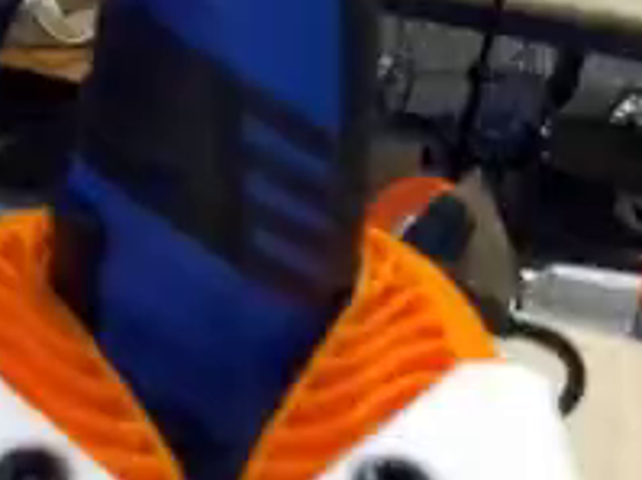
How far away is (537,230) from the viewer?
8.446 feet

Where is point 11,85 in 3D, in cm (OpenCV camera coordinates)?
(-34.1, -17.0, 126.2)

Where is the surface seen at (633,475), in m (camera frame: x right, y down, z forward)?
(0.188, 0.142, 0.760)

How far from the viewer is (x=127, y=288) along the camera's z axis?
167 millimetres

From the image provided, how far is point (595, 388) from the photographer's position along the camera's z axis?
838 mm

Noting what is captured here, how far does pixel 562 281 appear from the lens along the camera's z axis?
1129 mm

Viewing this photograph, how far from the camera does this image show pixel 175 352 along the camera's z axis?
0.166 metres

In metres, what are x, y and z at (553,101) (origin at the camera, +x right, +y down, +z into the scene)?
(0.584, -0.357, 3.072)

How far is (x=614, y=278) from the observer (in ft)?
3.724

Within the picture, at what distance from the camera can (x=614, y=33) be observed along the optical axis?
208.0cm

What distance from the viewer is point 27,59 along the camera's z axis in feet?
4.213

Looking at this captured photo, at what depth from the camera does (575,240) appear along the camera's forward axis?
2545 millimetres
